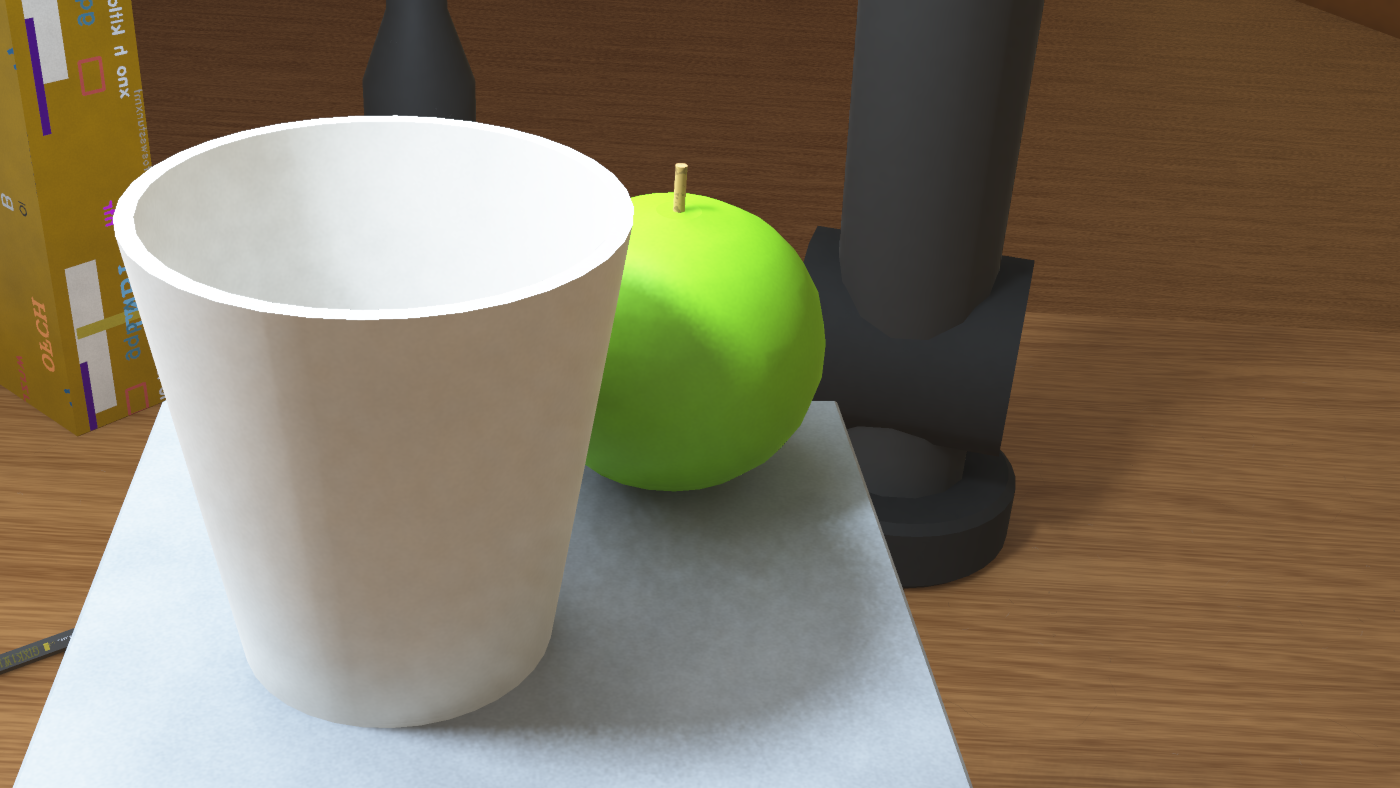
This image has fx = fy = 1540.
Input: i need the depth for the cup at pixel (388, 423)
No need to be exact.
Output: 23 cm
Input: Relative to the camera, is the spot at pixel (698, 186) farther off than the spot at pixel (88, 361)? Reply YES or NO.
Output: YES
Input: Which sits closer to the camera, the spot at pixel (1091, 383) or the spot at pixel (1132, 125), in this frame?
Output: the spot at pixel (1091, 383)
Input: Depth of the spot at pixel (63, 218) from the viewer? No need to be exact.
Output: 71 cm
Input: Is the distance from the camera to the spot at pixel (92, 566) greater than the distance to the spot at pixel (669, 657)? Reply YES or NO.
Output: YES
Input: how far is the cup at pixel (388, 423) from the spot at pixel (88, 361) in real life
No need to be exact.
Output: 57 cm
